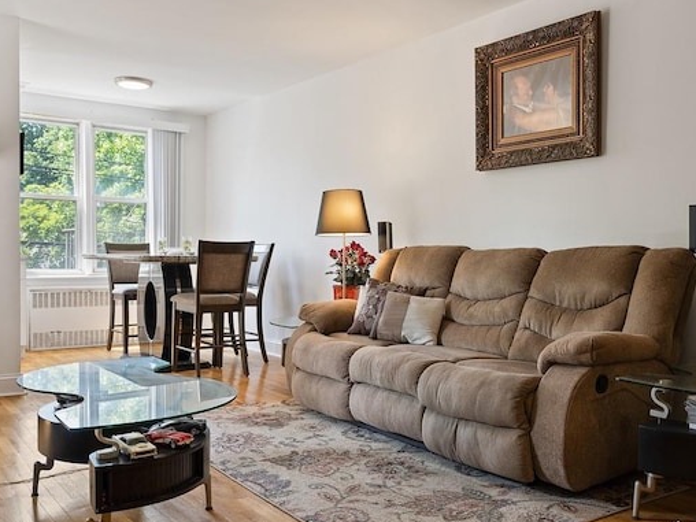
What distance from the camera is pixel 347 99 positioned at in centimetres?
561

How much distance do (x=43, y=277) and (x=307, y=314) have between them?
12.2ft

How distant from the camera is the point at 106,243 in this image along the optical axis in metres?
6.94

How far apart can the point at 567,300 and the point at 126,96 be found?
5275 millimetres

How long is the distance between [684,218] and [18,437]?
3.60 metres

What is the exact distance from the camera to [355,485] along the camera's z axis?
2.91 meters

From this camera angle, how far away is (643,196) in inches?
136

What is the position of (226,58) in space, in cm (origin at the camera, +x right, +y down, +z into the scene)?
(-97, -163, 545)

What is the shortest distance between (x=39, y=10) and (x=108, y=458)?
3.35m

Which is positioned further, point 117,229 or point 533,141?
point 117,229

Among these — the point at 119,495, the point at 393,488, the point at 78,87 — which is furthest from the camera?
the point at 78,87

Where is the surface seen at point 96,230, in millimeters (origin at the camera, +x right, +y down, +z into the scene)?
(-2657, -320, 7215)

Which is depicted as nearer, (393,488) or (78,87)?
(393,488)

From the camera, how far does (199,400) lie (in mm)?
2716

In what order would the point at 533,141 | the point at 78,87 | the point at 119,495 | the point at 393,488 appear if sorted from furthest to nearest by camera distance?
the point at 78,87, the point at 533,141, the point at 393,488, the point at 119,495

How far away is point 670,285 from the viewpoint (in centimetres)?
298

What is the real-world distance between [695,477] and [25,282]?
19.7 feet

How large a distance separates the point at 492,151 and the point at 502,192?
0.27 meters

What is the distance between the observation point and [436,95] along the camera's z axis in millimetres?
4734

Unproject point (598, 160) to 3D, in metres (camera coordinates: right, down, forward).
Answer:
(1.37, -0.55, 3.68)

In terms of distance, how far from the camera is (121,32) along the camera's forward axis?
482 cm

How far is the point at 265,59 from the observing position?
5459mm
